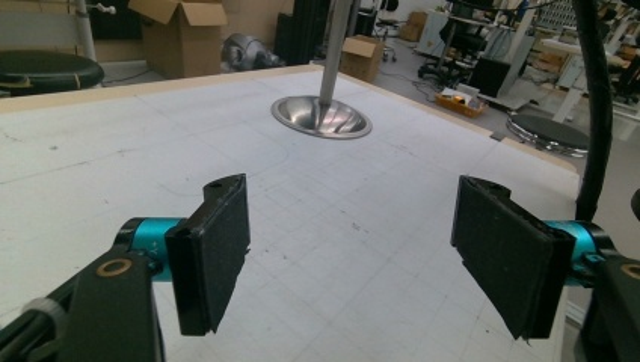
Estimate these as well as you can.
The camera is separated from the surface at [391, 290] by 0.7 ft.
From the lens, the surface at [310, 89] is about 1.9 ft away.
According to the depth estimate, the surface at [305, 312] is 0.7 ft from the camera.
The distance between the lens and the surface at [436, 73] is 11.9 ft.
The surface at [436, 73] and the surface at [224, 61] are 7.8 ft apart.
